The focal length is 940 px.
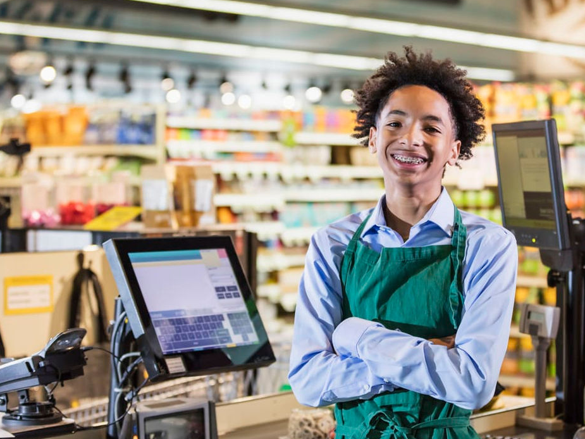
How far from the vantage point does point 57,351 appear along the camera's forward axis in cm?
209

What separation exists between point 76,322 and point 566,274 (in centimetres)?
182

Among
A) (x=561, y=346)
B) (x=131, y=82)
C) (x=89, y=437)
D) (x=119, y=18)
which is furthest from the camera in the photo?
(x=131, y=82)

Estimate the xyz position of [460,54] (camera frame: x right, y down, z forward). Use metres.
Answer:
(2.97, -2.92, 16.50)

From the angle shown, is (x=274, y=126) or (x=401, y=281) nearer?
(x=401, y=281)

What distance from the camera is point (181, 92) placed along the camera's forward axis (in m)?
20.2

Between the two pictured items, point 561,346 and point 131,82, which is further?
point 131,82

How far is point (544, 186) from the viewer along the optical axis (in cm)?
277

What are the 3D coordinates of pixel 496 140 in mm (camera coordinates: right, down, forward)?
(653, -254, 2977)

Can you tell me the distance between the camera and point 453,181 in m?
7.21

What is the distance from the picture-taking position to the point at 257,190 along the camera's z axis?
350 inches

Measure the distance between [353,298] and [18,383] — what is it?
2.56 ft

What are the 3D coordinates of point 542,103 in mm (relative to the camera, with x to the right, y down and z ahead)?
(1982, -919, 7361)

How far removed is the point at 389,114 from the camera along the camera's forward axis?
198cm

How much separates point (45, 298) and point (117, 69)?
55.2 ft

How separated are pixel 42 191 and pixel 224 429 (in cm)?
285

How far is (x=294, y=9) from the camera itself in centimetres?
749

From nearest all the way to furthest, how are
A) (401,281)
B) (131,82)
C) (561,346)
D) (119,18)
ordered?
(401,281) → (561,346) → (119,18) → (131,82)

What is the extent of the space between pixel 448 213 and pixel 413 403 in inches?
15.9

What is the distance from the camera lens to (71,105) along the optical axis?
8761 millimetres

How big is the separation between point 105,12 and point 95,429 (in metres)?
12.6

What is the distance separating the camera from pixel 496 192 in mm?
7277

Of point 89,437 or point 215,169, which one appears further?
point 215,169
